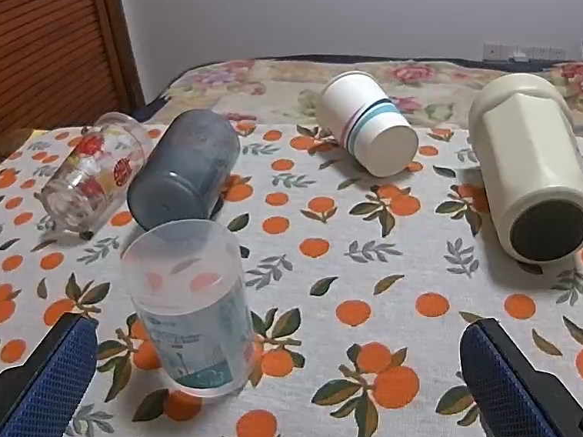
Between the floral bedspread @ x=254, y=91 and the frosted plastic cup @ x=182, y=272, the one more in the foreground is the frosted plastic cup.
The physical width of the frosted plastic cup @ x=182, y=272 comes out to 49 millimeters.
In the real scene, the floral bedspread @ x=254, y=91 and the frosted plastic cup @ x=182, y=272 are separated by 1125 millimeters, point to point.
